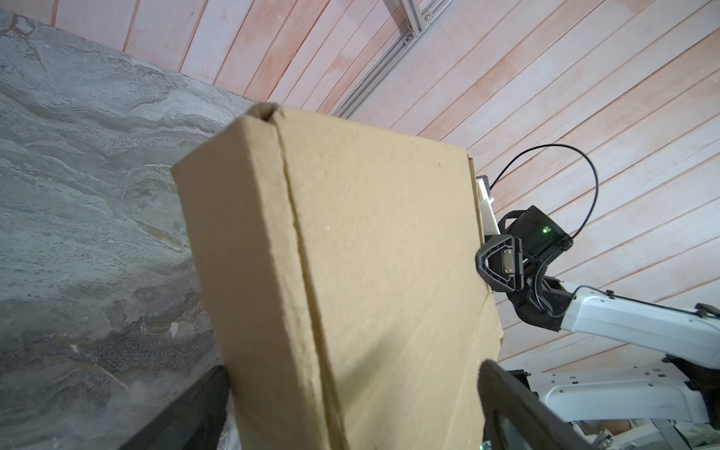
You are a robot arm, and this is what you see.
[request] the depth at the surface at column 556, row 177? Answer in a sentence.
[reply] In camera coordinates, the surface at column 556, row 177 has a depth of 657 mm.
[request] Which has the lower depth value, the surface at column 434, row 147 or the surface at column 392, row 420? Answer in a sentence.
[reply] When the surface at column 434, row 147 and the surface at column 392, row 420 are compared by distance to the camera, the closer is the surface at column 392, row 420.
[request] Of the surface at column 487, row 359 and the surface at column 302, row 18, which lies nearer to the camera? Answer in a sentence.
[reply] Weighing the surface at column 487, row 359 against the surface at column 302, row 18 for camera distance, the nearer is the surface at column 487, row 359.
[request] Estimate depth: the box near column 370, row 273. Answer in a sentence.
[reply] The box near column 370, row 273 sits 98 mm from the camera.
[request] For this photo, is the surface at column 117, row 328 or the surface at column 498, row 416 closer to the camera? Answer in a sentence.
[reply] Measured from the camera, the closer of the surface at column 117, row 328 and the surface at column 498, row 416 is the surface at column 498, row 416.
[request] Give me the direct distance from the surface at column 498, row 416 to the box near column 370, row 273. Answer in a sentence.
[reply] Measured in 3D, the distance from the surface at column 498, row 416 to the box near column 370, row 273 is 60 mm.
[request] How far is the surface at column 392, row 420 to the surface at column 434, row 147? Answer in a sentence.
[reply] The real-world distance between the surface at column 392, row 420 and the surface at column 434, row 147 is approximately 164 mm.
